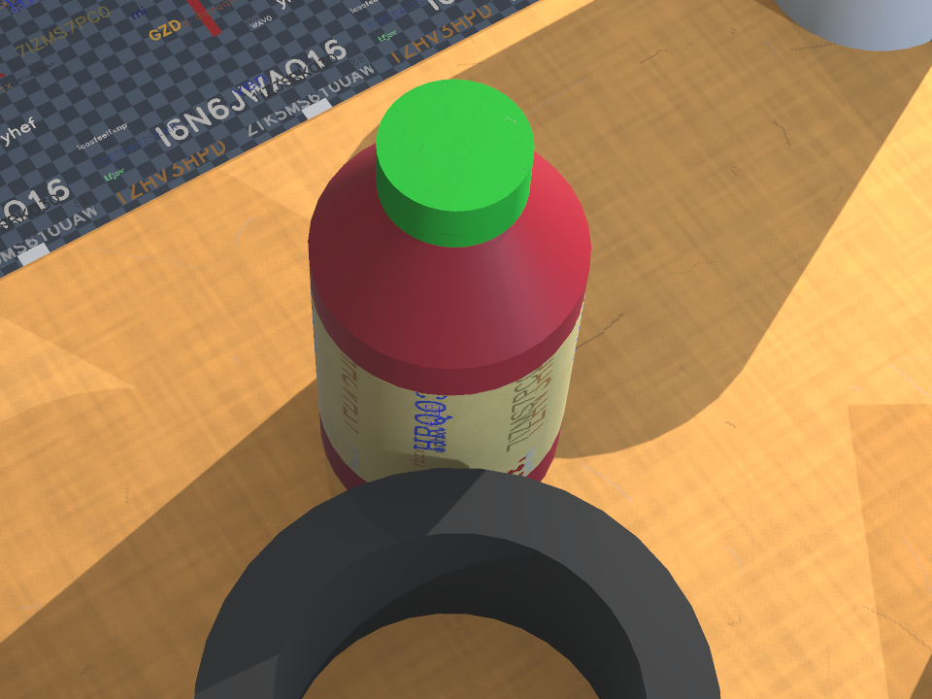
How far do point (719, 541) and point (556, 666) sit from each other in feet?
0.165

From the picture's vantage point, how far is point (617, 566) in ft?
1.341

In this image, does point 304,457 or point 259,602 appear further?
point 304,457

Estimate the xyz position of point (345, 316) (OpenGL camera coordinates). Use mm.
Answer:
(-24, 7, -393)

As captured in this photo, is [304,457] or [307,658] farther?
[304,457]

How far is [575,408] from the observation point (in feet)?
1.573

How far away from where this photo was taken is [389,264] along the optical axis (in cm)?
38.3

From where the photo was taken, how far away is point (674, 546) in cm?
46.3

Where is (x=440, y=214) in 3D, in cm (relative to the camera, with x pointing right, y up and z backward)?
(-0.5, 2.5, -36.6)

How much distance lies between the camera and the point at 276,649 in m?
0.398

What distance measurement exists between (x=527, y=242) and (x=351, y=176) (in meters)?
0.040

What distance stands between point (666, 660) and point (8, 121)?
1170 mm

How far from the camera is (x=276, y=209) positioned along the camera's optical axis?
503 millimetres

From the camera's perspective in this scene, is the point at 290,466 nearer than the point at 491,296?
No

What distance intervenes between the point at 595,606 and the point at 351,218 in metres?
0.096

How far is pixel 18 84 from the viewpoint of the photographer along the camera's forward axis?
1.495m

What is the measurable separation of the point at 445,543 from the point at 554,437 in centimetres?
5.2

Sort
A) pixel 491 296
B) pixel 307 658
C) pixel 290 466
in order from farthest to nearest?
pixel 290 466, pixel 307 658, pixel 491 296

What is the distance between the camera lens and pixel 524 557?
41.6cm

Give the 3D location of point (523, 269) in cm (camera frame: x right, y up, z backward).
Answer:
(1.1, 1.6, -38.6)

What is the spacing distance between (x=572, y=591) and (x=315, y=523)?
56 millimetres

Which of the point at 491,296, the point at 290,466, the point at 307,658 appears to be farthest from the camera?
the point at 290,466

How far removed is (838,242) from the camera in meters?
0.504
